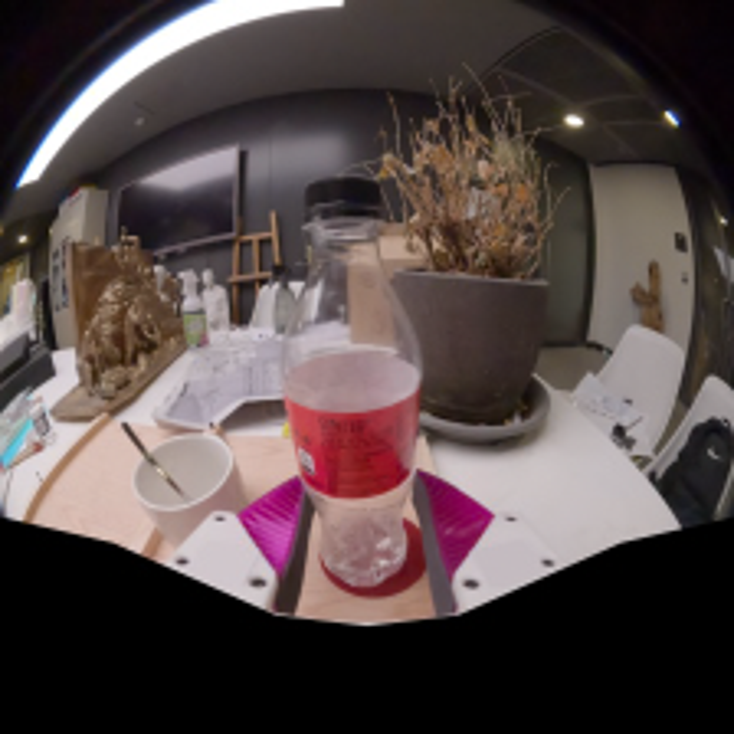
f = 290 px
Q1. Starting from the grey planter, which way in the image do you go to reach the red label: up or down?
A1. Down

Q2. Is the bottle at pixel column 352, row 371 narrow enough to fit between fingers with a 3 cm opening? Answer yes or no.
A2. No

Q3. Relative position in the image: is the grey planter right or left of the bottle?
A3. Right

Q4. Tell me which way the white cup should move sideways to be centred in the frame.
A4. Right

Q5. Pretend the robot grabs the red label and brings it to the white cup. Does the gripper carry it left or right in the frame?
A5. Left

